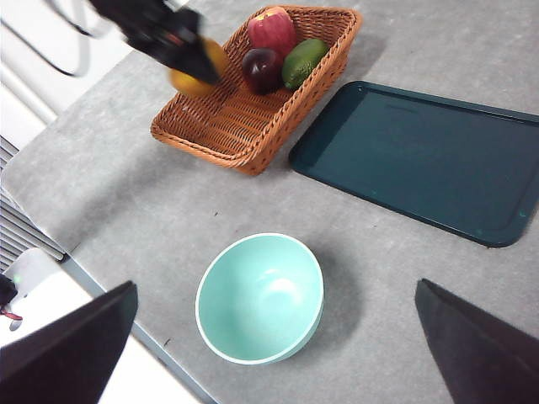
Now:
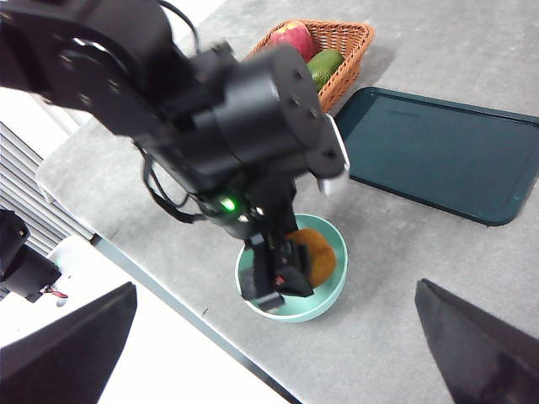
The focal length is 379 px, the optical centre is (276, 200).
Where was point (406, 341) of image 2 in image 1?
[391, 386]
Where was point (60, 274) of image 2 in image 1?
[16, 293]
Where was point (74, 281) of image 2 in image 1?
[29, 301]
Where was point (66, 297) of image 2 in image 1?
[21, 319]
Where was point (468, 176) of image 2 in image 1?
[466, 187]
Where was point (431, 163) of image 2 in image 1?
[424, 171]
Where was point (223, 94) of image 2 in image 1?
moved
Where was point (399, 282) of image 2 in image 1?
[385, 313]
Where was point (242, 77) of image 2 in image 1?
moved
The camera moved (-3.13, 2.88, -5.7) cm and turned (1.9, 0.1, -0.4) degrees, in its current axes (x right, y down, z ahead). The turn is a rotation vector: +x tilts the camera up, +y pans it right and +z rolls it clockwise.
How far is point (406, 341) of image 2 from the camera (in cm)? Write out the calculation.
Same point in image 1: (391, 386)
Lens distortion: small
Without the rotation = (391, 386) rotated by (-1.9, -0.1, 0.4) degrees = (391, 403)
Disparity in y = 403 - 341 = 62 px
Pixels from centre = 403 - 200 = 203 px
Depth = (focal length · move down - pixels from centre · move ahead) / disparity = (379 · 2.88 - 203 · (-5.7)) / 62 = (1091.52 - (-1157.1)) / 62 = 2248.62 / 62 = 36.3 cm
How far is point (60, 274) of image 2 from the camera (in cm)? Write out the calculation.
Same point in image 1: (16, 293)
Lens distortion: small
Without the rotation = (16, 293) rotated by (-1.9, -0.1, 0.4) degrees = (12, 305)
Disparity in x = 12 - 60 = -48 px
Pixels from centre = 12 - 276 = -264 px
Depth = (focal length · move right - pixels from centre · move ahead) / disparity = (379 · (-3.13) - (-264) · (-5.7)) / (-48) = (-1186.27 - 1504.8) / (-48) = -2691.07 / (-48) = 56.1 cm
